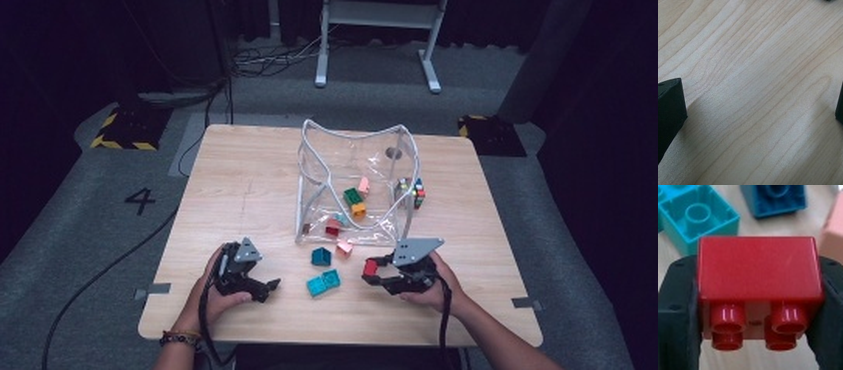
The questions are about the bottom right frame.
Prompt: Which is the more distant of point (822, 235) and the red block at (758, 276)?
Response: Point (822, 235)

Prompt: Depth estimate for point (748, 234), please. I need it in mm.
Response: 191mm

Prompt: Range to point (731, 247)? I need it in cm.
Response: 9.1cm

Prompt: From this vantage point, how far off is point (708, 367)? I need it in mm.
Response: 149mm

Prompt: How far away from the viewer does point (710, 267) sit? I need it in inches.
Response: 3.5in

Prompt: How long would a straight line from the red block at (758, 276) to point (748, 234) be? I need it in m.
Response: 0.107m

